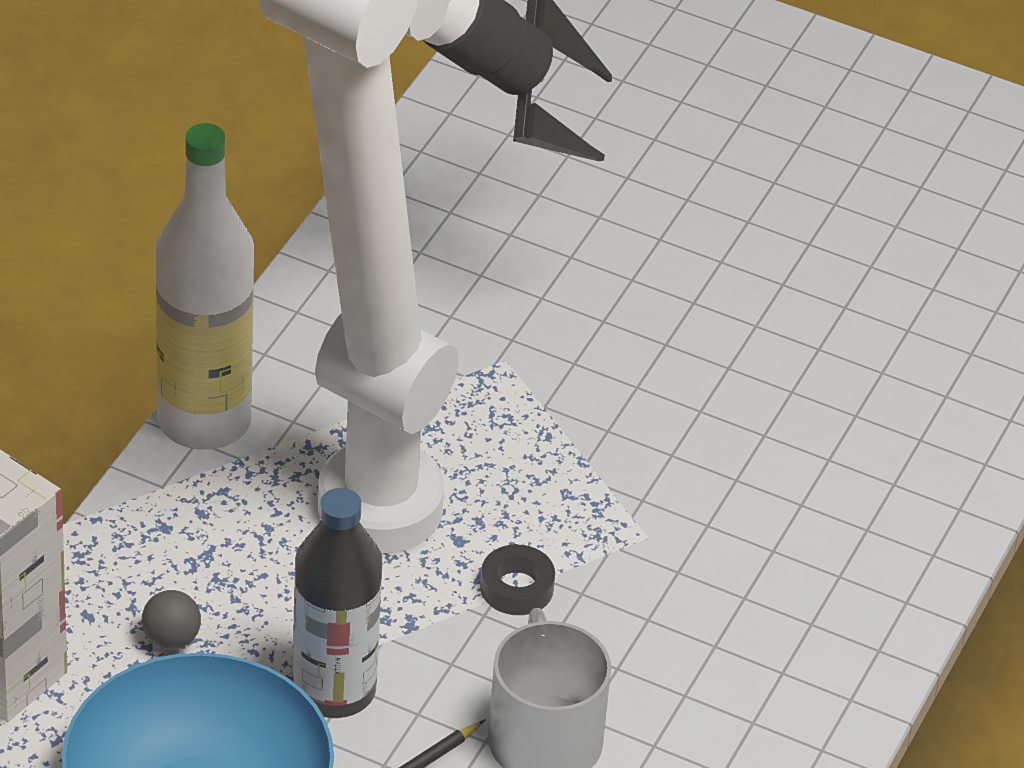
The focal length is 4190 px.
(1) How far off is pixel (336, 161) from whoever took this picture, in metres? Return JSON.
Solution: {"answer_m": 2.96}
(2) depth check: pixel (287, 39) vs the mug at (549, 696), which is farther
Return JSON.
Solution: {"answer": "pixel (287, 39)"}
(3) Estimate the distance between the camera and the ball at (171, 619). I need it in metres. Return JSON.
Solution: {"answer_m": 3.16}
